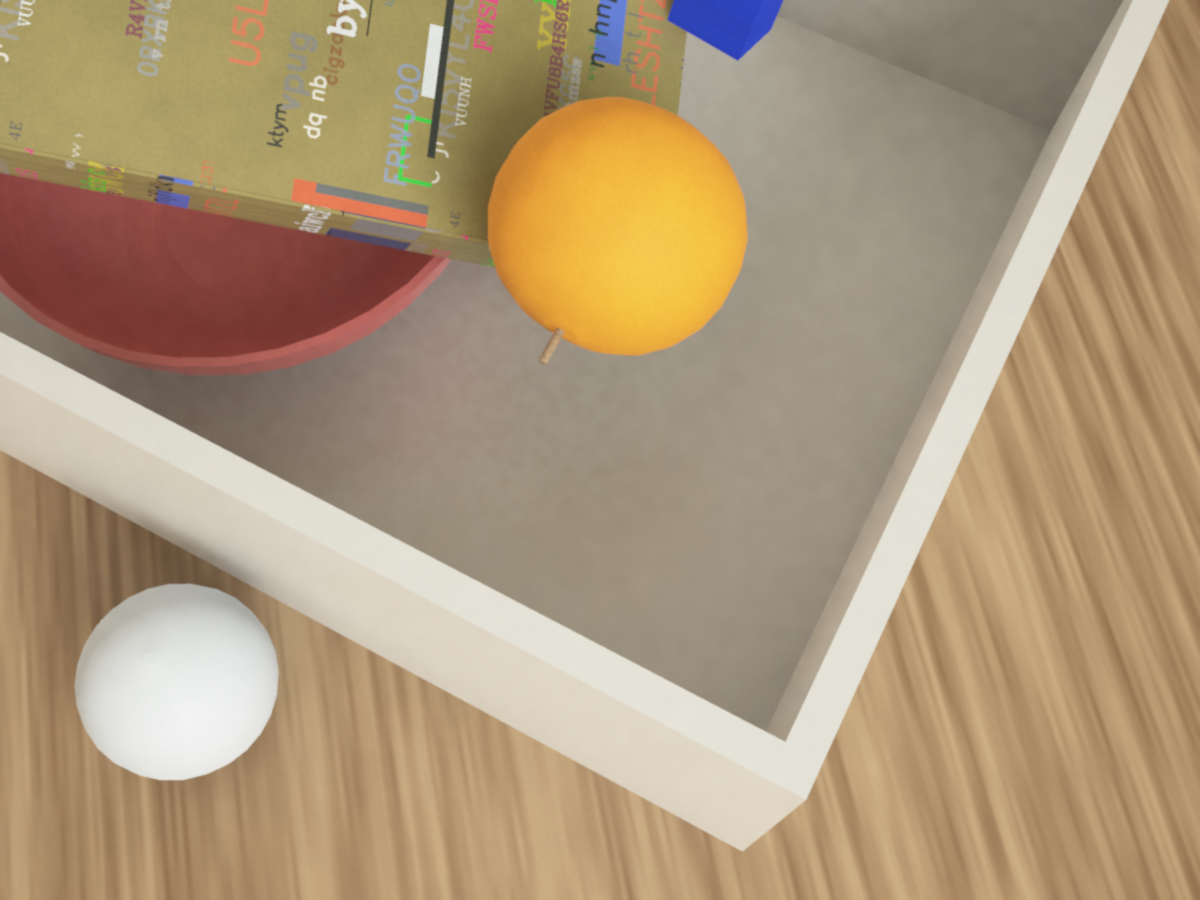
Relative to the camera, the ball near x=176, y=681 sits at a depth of 35.3 centimetres.
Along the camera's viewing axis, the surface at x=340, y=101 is 35.9 centimetres out.
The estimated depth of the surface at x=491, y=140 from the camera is 37.3 centimetres.
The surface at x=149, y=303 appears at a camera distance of 44.5 centimetres.
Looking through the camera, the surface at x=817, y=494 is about 43.2 centimetres away.
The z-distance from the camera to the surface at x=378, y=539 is 30.1 centimetres.
